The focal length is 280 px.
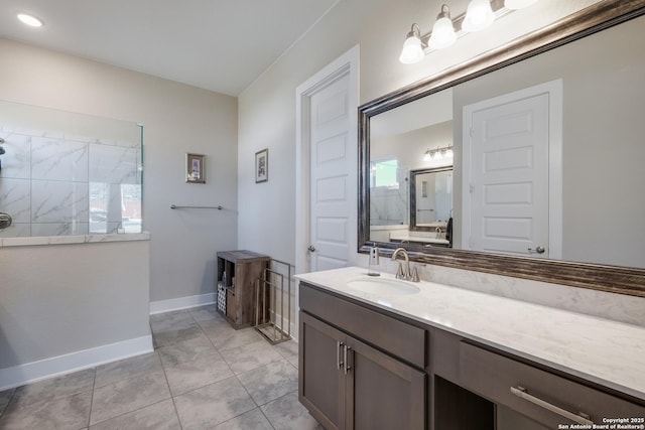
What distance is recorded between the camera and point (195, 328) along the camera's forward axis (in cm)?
288

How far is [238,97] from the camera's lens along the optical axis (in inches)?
150

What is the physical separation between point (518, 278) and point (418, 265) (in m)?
0.48

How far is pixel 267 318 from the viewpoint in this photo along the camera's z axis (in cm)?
304

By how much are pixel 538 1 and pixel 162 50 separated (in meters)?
3.00

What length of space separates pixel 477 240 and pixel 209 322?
2794 millimetres

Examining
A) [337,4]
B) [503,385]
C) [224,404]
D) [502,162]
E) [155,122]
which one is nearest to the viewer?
[503,385]

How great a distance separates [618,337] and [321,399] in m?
1.22

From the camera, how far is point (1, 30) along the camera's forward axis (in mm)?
2451

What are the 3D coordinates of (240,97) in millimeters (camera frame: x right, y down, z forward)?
(-1090, -1564, 3768)

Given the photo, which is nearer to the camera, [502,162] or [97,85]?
[502,162]

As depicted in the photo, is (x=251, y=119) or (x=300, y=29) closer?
(x=300, y=29)

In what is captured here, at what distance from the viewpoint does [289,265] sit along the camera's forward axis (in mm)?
2678

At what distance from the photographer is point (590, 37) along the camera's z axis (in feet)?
3.31

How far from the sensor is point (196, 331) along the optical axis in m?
2.81

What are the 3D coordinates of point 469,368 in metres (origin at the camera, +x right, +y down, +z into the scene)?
(0.44, 0.46, 0.85)

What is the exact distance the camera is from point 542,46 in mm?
1104

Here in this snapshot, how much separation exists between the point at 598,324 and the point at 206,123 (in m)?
3.89

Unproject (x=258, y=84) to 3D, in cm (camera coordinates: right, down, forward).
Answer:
(-74, -152, 329)

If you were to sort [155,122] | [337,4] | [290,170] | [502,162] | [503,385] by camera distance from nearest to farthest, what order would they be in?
1. [503,385]
2. [502,162]
3. [337,4]
4. [290,170]
5. [155,122]

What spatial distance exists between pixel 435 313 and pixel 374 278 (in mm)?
597

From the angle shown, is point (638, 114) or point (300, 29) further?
point (300, 29)

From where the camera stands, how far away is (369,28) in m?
1.85
